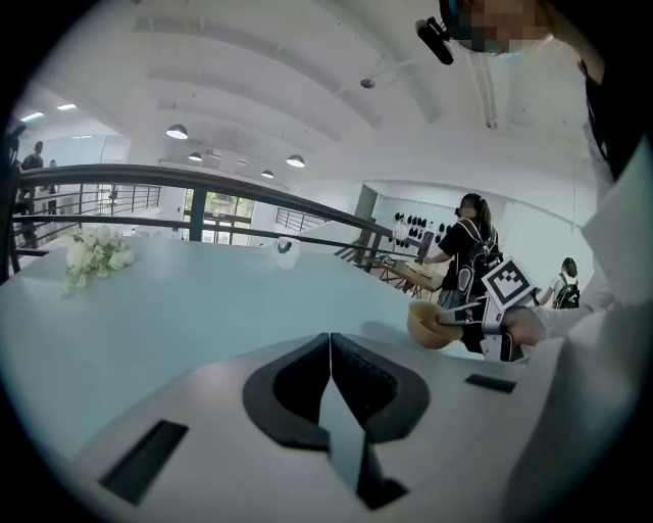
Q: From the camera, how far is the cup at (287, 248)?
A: 18 in
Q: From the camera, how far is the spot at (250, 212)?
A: 235 in
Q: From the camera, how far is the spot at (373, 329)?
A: 11 in
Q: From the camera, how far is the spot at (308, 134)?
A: 140 in
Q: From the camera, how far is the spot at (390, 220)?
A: 180 in
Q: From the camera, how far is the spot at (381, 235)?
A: 55 in
